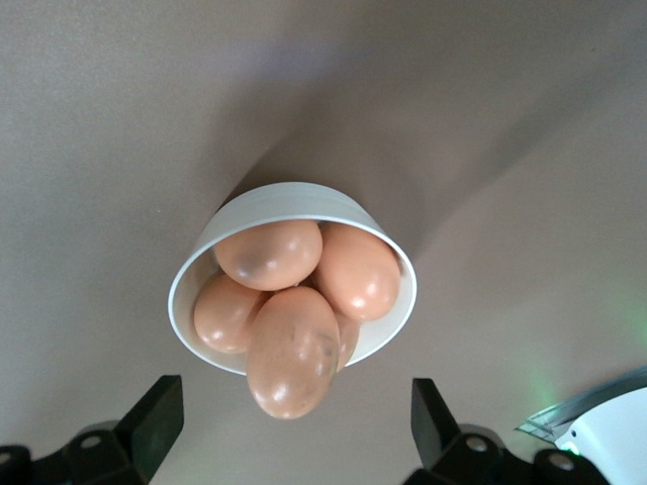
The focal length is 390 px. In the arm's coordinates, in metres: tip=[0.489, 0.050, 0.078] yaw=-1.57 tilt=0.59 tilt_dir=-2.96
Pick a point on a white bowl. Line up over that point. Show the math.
White bowl: pixel (286, 201)
Spot straight below the gripper: (299, 382)
Error right in the image ≈ 0.002 m
Error up in the image ≈ 0.056 m
Image right, in the arm's axes = (cos(yaw), sin(yaw)) = (cos(-1.57), sin(-1.57)) = (0.001, -1.000)
Image up, in the arm's axes = (-sin(yaw), cos(yaw)) = (1.000, 0.001)
Move = error right × image right + error up × image up = 0.002 × (0.001, -1.000) + 0.056 × (1.000, 0.001) = (0.056, -0.002) m
Target = tip + move = (0.489, 0.050) + (0.056, -0.002) = (0.545, 0.048) m
Distance to move = √(0.056² + (-0.002)²) = 0.056 m
Lined up to begin with (within 0.02 m)? 0.056 ≥ 0.02, so no
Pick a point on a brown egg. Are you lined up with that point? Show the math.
Brown egg: pixel (293, 354)
Spot straight below the gripper: (299, 382)
Error right in the image ≈ -0.001 m
Error up in the image ≈ 0.007 m
Image right, in the arm's axes = (cos(yaw), sin(yaw)) = (cos(-1.57), sin(-1.57)) = (0.001, -1.000)
Image up, in the arm's axes = (-sin(yaw), cos(yaw)) = (1.000, 0.001)
Move = error right × image right + error up × image up = -0.001 × (0.001, -1.000) + 0.007 × (1.000, 0.001) = (0.007, 0.001) m
Target = tip + move = (0.489, 0.050) + (0.007, 0.001) = (0.496, 0.051) m
Distance to move = √(0.007² + 0.001²) = 0.007 m
Lined up (within 0.02 m)? 0.007 < 0.02, so yes
